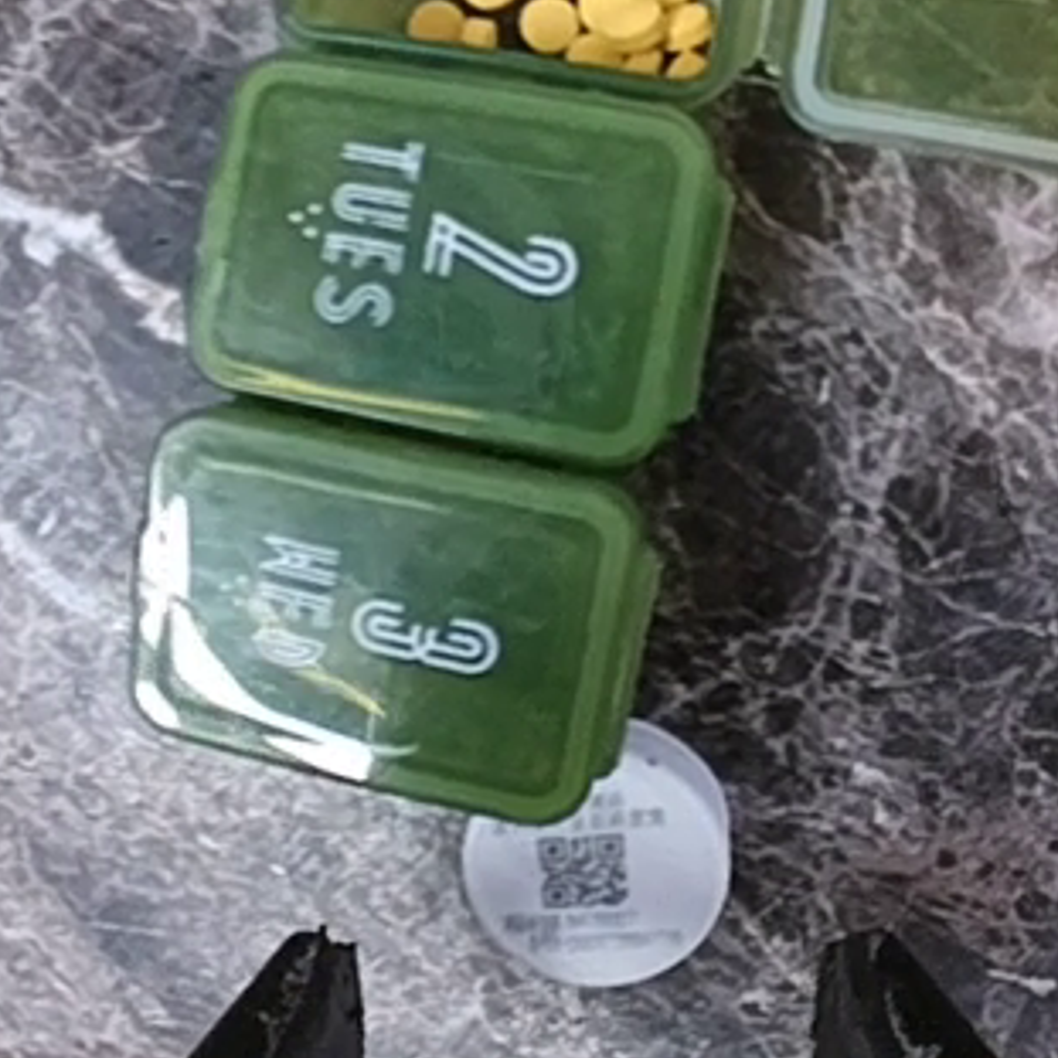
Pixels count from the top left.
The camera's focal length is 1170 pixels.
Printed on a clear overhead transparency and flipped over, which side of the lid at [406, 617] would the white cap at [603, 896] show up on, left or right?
left
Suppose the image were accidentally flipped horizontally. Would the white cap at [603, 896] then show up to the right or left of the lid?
left
